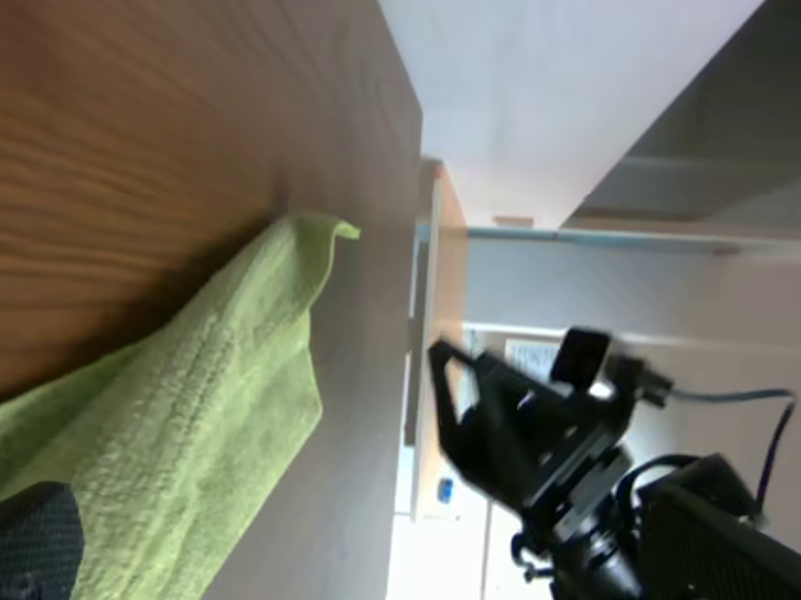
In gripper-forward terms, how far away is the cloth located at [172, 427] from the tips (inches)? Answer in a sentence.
That'd be 3.5 inches.
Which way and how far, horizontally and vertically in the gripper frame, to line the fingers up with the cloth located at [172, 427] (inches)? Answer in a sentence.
Move the gripper 2.3 inches to the left and 2.1 inches down.
